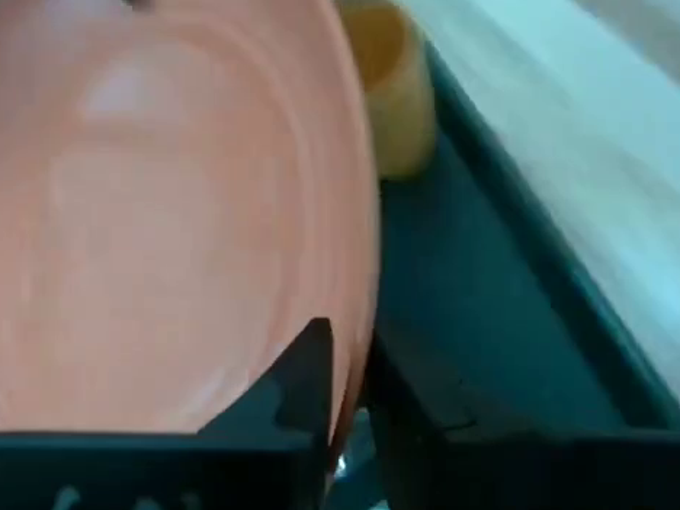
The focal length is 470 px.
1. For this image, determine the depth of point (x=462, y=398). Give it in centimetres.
7.0 centimetres or so.
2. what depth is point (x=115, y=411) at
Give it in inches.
Approximately 5.5 inches.
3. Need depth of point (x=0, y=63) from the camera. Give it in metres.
I'd say 0.175 metres.
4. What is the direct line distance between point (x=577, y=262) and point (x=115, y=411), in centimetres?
roughly 25.5 centimetres
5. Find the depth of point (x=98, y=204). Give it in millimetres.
About 166 millimetres from the camera.
